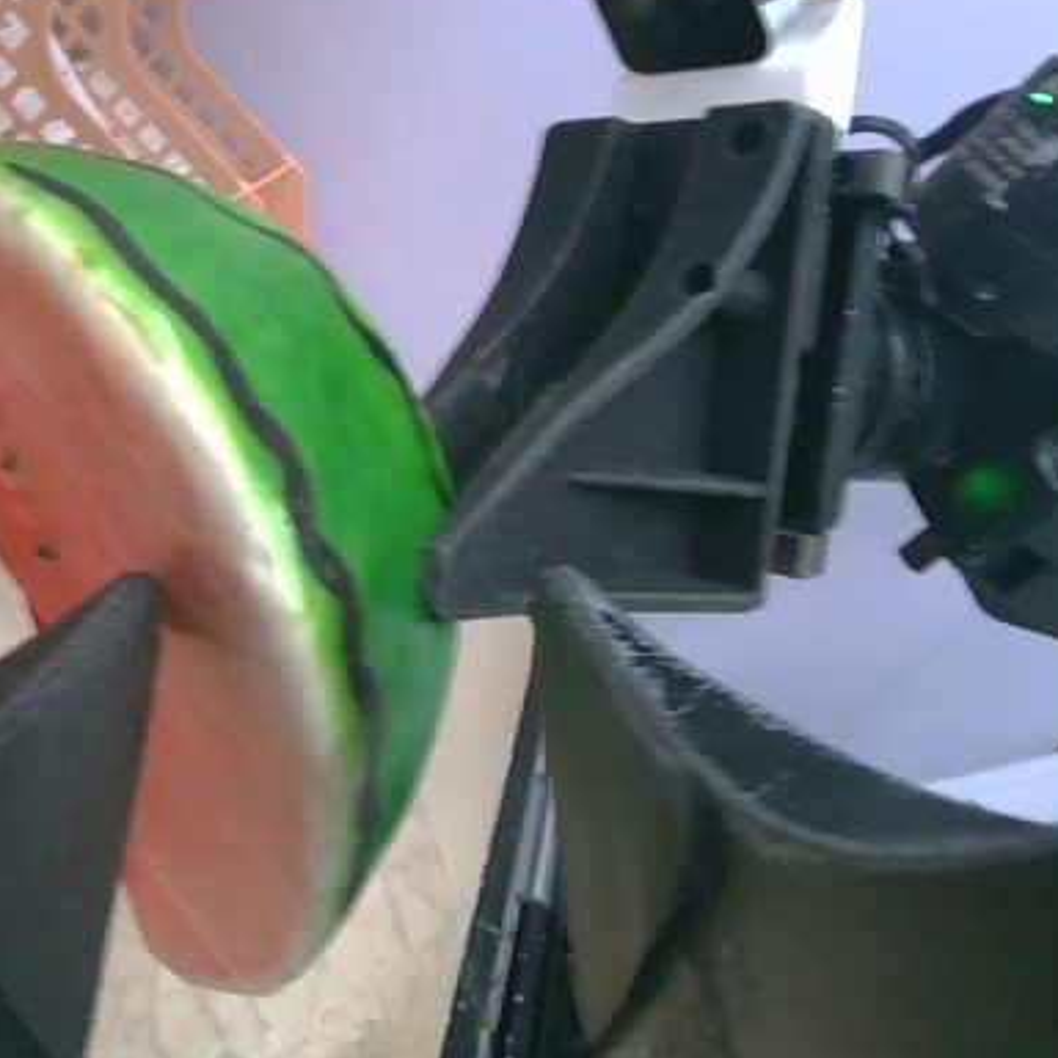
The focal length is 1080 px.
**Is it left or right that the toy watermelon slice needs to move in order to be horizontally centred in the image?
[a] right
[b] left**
a

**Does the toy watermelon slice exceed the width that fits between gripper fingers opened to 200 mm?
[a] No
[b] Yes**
a

